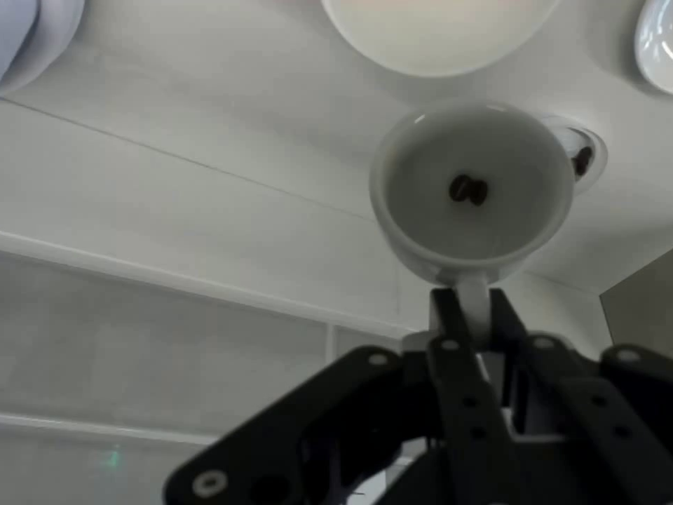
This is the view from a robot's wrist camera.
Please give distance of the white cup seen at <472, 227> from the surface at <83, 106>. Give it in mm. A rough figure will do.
Roughly 300 mm in a straight line.
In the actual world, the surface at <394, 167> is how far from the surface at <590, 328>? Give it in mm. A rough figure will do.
Approximately 464 mm.
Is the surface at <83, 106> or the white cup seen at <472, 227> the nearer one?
That's the white cup seen at <472, 227>.
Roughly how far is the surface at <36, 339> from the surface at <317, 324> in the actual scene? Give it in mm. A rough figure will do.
It's about 192 mm.
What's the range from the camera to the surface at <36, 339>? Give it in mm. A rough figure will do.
The surface at <36, 339> sits about 353 mm away.
